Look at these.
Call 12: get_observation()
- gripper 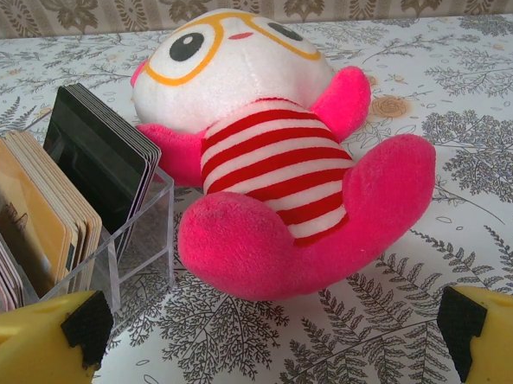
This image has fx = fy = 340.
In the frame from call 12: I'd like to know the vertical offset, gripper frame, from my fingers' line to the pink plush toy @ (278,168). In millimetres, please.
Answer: up: 12 mm
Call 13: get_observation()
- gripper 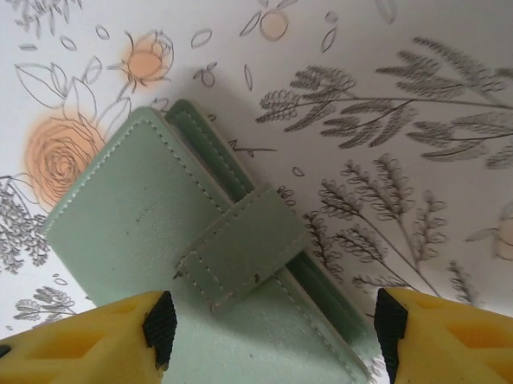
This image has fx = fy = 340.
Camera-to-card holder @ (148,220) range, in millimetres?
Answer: about 107 mm
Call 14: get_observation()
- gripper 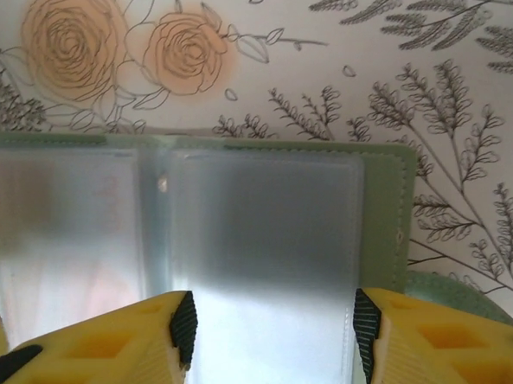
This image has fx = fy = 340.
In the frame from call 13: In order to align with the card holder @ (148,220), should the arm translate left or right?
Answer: left
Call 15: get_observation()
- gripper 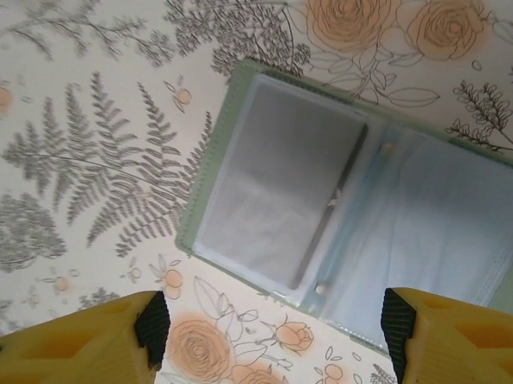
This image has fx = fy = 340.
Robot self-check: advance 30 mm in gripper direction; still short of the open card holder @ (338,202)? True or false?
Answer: true
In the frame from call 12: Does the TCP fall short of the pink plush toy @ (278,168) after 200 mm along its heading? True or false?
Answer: false
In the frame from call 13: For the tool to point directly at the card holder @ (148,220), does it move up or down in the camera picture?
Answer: up
